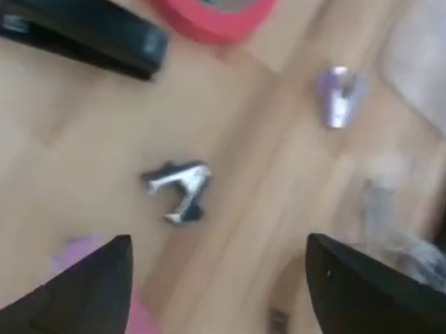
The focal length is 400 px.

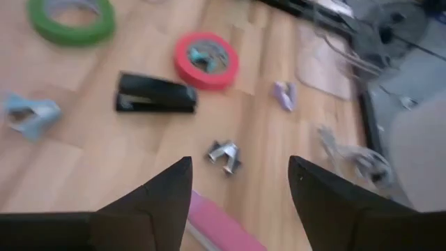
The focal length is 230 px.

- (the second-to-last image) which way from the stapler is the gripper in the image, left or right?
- right
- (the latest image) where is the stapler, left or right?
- left
